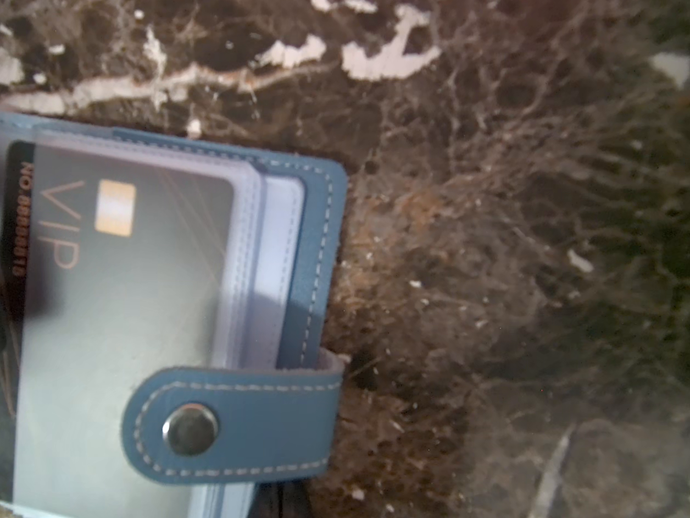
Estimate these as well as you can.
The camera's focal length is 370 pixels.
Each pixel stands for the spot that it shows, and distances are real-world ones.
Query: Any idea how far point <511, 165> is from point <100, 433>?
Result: 0.113 m
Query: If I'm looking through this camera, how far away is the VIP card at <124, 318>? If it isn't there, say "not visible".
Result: 0.078 m
